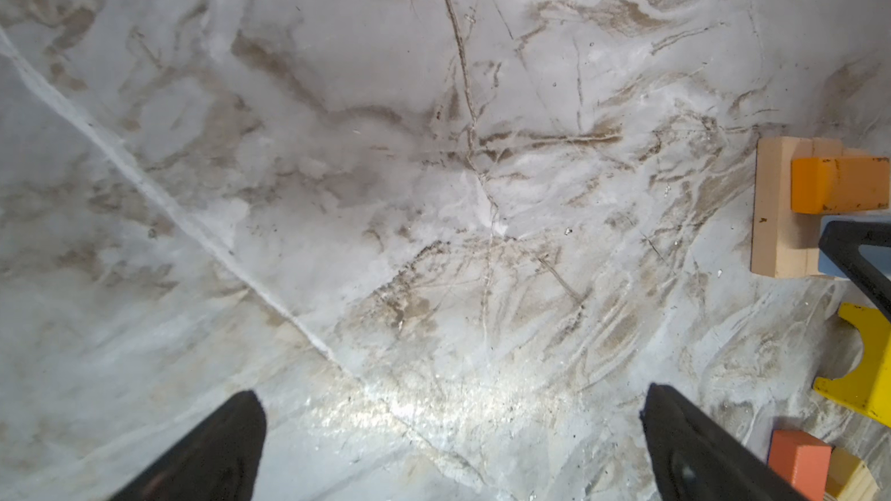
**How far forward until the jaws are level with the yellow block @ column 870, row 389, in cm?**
About 9.1 cm along the axis.

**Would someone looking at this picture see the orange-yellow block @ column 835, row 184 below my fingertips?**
No.

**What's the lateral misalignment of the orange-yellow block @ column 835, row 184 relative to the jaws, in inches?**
About 8.2 in right.

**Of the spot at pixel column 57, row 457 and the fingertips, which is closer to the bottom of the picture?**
The spot at pixel column 57, row 457 is nearer the bottom of the picture than the fingertips.

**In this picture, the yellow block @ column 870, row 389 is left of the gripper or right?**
My answer: right.

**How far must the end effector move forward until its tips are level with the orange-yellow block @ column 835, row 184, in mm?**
127 mm in the pointing direction.

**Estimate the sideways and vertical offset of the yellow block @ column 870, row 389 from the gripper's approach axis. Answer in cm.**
Move 24.3 cm right and 11.0 cm down.

